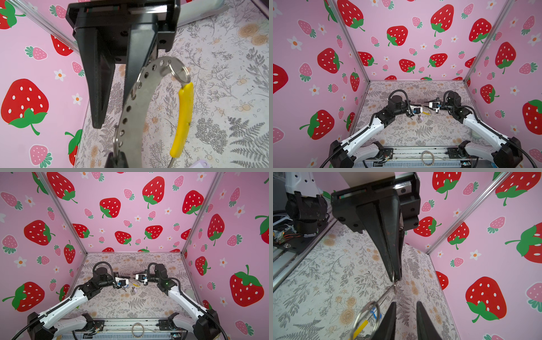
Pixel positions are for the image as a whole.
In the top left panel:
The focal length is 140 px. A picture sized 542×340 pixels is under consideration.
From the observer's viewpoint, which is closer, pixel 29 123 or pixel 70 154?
pixel 29 123

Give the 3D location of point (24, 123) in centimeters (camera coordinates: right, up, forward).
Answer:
(-43.2, -14.3, 49.0)

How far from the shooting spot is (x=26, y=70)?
21.65 inches

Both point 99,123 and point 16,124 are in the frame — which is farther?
point 16,124

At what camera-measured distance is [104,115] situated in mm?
130

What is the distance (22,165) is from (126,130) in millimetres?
583

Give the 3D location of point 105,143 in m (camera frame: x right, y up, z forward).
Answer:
(-0.113, -0.211, 0.514)

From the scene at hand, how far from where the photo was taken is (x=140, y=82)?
0.349 ft

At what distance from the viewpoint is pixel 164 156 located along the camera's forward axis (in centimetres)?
36.8

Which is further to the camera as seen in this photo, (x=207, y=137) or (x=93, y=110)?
(x=207, y=137)

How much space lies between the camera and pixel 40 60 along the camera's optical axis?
61.1 cm

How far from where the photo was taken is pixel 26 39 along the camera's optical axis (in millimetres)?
587

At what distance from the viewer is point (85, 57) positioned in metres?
0.112

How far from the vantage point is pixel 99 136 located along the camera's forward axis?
55.3 cm

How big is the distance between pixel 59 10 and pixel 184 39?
1.937 feet

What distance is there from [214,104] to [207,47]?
170 mm

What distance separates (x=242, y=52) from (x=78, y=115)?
676 millimetres

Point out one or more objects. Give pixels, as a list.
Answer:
- keyring (131, 118)
